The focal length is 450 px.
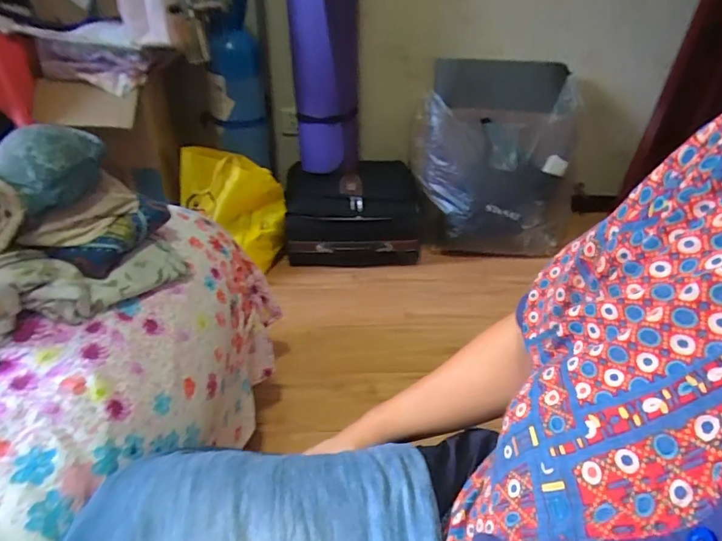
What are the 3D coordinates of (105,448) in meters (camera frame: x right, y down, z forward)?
(-0.260, 0.181, 0.462)

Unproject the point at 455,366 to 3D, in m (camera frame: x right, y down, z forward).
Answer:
(0.100, 0.102, 0.484)

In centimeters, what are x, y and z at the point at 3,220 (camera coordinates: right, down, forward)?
(-40.8, -5.7, 51.8)

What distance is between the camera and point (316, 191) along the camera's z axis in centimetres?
141.8

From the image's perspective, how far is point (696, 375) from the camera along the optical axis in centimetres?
19.9

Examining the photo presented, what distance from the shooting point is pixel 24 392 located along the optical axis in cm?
47.0

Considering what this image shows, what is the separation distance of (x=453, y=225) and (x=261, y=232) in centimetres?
62.6

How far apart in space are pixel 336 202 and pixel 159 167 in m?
0.538

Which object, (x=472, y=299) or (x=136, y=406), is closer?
(x=136, y=406)

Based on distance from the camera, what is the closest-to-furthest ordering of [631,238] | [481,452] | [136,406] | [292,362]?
[631,238] → [481,452] → [136,406] → [292,362]

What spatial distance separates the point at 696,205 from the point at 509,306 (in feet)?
3.907

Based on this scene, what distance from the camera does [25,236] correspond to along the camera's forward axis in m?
0.557

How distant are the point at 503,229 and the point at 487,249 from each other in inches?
3.68

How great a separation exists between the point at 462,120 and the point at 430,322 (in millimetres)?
630

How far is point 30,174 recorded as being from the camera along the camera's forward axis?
0.546 metres

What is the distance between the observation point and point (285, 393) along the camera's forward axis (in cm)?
109.0

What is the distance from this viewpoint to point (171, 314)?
62.5cm

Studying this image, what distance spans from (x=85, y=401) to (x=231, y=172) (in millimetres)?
980

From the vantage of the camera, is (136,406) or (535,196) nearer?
(136,406)

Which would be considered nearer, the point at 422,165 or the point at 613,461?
the point at 613,461

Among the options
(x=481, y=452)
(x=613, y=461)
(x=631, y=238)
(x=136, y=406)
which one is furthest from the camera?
(x=136, y=406)

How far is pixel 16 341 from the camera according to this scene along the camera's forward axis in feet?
1.725

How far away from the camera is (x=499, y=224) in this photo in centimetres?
148.3
